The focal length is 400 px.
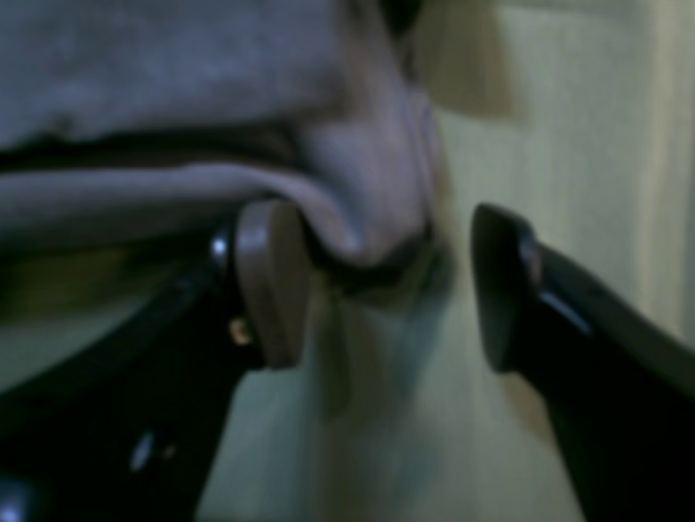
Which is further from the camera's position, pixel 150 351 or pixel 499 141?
pixel 499 141

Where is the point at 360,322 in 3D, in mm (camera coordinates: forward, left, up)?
(129, -5, -20)

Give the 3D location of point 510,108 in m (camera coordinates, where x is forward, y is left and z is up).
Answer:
(0.126, -0.054, 0.050)

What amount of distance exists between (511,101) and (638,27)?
5.0 centimetres

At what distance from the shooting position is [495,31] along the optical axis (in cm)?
12.7

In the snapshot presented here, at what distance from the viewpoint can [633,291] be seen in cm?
12.1

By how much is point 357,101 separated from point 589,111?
7.8cm

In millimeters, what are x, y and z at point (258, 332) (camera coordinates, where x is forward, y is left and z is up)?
(87, 19, -15)

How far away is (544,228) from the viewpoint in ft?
0.408

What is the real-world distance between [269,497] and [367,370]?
0.052m

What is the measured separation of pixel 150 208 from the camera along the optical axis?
0.116 metres

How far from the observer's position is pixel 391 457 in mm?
127

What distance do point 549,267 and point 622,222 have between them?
0.070 metres

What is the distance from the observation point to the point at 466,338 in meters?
0.126

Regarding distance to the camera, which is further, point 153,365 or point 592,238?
point 592,238

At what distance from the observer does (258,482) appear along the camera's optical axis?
0.131 metres

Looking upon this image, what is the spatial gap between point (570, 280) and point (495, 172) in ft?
0.207

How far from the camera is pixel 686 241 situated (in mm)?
120

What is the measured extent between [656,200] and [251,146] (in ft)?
0.427

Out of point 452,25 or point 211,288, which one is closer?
point 211,288

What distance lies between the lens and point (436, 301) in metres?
0.127
